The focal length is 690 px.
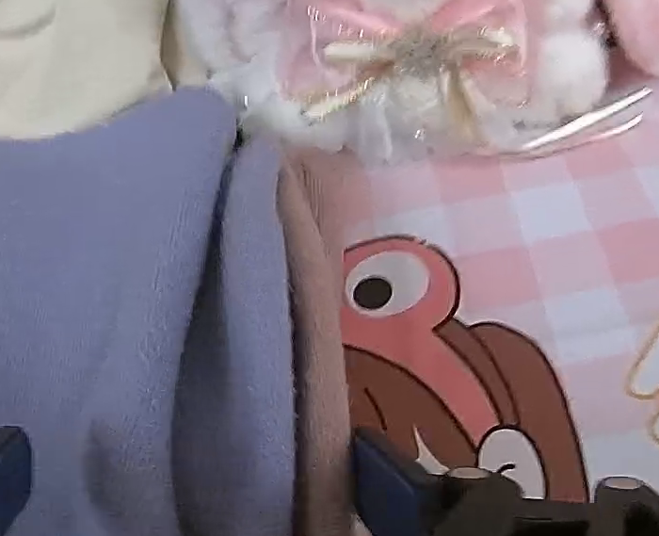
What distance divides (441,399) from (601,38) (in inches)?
6.19

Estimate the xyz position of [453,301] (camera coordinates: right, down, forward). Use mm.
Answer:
(42, 11, 234)

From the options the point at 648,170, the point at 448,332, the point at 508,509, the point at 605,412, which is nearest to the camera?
the point at 508,509

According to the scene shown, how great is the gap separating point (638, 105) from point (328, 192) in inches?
5.55

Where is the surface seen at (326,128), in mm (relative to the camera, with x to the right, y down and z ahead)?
(0, -55, 277)

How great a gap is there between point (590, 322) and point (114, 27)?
9.05 inches

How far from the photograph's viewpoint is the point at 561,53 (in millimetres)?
252

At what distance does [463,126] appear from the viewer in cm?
26.8

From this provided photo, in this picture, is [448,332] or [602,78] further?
[602,78]

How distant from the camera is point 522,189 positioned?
0.261 m

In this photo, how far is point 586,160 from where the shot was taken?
0.264 m

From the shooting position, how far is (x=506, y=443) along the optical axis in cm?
19.6

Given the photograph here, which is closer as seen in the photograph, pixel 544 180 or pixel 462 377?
pixel 462 377

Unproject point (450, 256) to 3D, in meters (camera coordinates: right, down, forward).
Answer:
(0.043, -0.004, 0.248)

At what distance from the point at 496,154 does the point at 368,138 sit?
5.2 cm

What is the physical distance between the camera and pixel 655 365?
200 mm

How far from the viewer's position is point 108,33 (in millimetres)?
291

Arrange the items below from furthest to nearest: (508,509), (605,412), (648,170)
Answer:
(648,170)
(605,412)
(508,509)

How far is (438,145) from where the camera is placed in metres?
0.275

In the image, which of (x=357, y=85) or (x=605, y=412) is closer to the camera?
(x=605, y=412)

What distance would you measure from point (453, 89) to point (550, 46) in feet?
0.139

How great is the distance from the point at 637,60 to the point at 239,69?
167 mm

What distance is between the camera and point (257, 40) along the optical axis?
0.264m
